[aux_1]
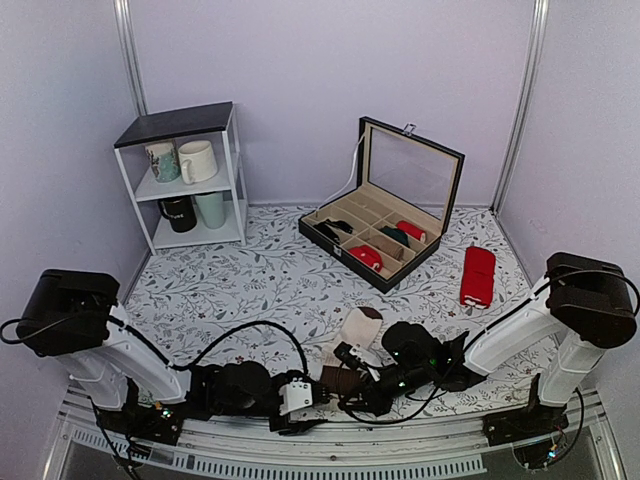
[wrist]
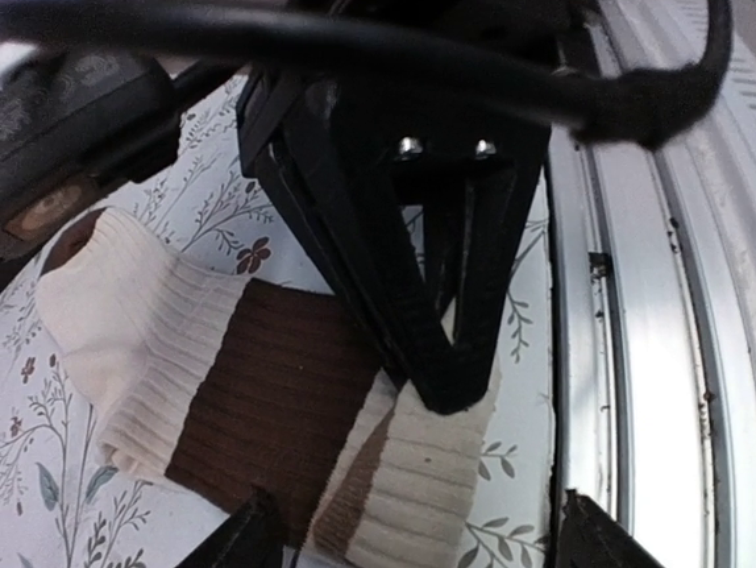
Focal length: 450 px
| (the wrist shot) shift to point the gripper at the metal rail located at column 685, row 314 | 0.083 m to the right, then 0.028 m up |
